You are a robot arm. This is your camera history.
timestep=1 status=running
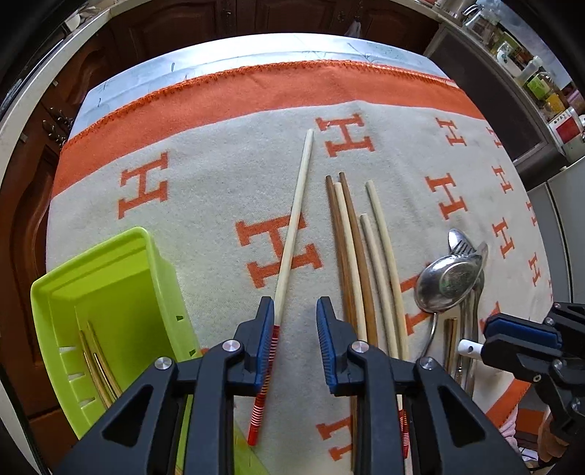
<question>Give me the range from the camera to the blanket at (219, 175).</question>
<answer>15.2 cm</answer>
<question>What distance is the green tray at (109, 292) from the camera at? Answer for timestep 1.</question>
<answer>11.9 cm</answer>
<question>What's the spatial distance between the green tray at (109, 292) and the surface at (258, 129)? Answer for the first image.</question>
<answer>17.1 cm</answer>
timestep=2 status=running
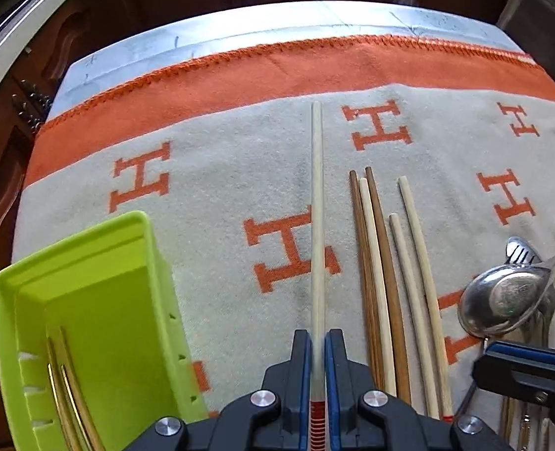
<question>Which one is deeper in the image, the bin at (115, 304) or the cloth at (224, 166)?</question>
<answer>The cloth</answer>
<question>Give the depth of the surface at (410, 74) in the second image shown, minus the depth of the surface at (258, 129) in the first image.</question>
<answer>7.5 cm</answer>
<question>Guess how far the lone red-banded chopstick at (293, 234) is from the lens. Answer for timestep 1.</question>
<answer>14.5 cm</answer>
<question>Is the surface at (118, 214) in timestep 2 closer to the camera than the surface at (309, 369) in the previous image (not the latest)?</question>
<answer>No</answer>
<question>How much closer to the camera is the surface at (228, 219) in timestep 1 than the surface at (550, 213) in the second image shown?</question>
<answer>3.5 cm</answer>
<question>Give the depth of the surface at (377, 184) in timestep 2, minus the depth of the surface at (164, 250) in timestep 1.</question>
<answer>5.4 cm</answer>
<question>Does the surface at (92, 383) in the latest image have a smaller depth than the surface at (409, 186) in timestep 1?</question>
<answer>Yes</answer>
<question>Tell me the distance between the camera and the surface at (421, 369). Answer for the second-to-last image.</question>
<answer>6.1 cm</answer>
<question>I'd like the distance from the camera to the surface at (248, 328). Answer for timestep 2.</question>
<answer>15.4 cm</answer>
